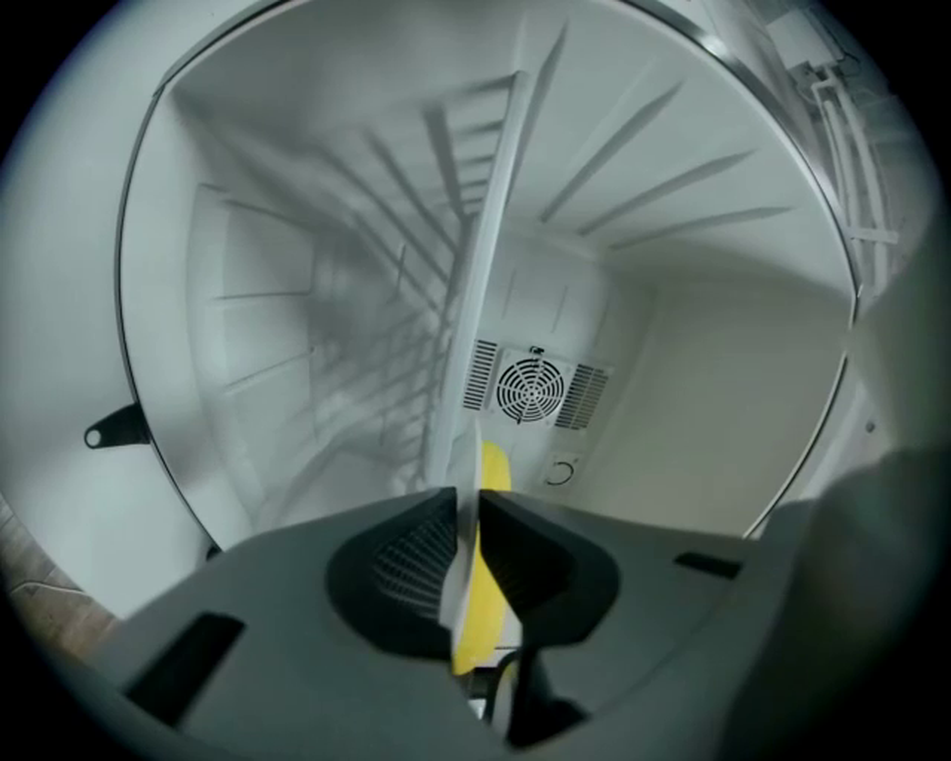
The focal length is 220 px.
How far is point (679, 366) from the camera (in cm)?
18.6
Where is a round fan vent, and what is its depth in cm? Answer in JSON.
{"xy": [529, 393], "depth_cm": 25.7}
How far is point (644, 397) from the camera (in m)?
0.233
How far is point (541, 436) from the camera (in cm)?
29.1
